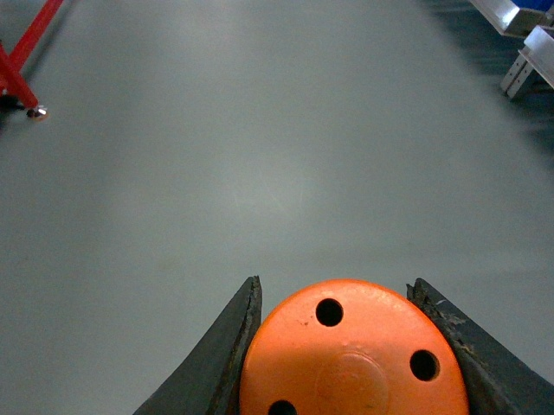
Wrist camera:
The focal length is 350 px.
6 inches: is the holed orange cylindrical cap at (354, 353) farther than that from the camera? No.
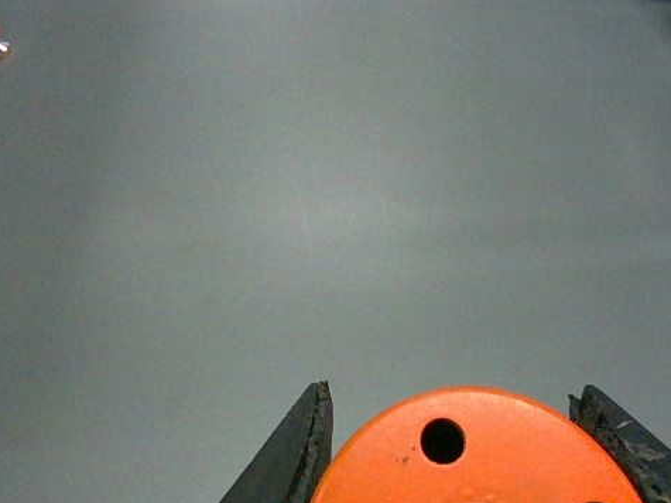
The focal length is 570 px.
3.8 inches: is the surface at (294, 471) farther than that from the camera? No.
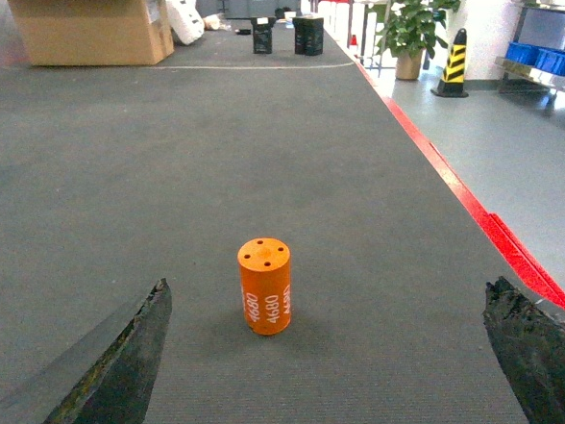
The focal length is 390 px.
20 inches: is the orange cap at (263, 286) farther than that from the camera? No.
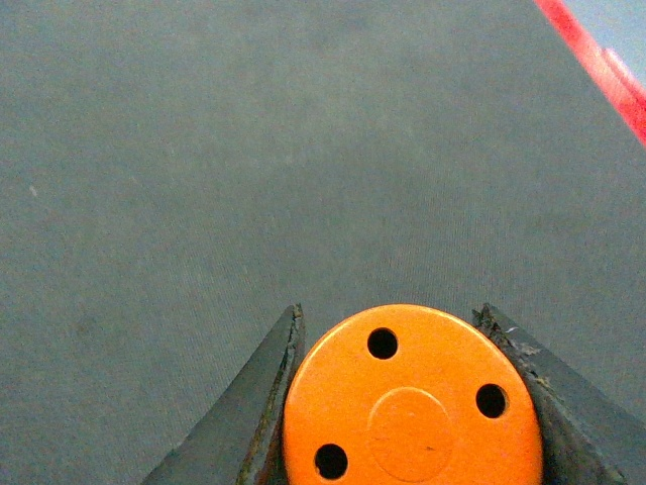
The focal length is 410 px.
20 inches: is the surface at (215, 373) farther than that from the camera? No.
